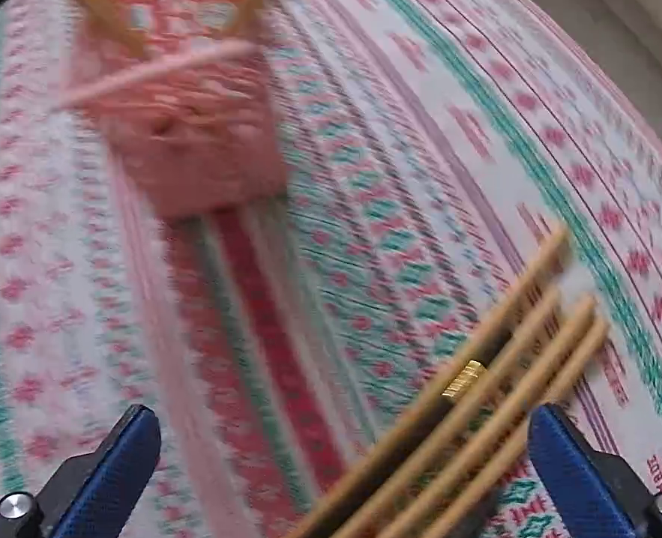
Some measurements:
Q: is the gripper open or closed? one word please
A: open
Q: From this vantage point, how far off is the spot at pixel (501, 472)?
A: ~16.9 cm
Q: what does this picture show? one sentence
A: a blurry wrist-camera view of a gripper with blue pads over several thin wooden sticks on a patterned striped cloth, with a pink basket at the top left.
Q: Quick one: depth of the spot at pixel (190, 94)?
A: ~14.2 cm
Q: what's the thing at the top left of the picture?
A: a pink basket
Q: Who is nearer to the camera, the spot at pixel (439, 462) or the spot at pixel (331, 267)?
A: the spot at pixel (439, 462)
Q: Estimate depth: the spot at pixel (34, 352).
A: ~19.4 cm
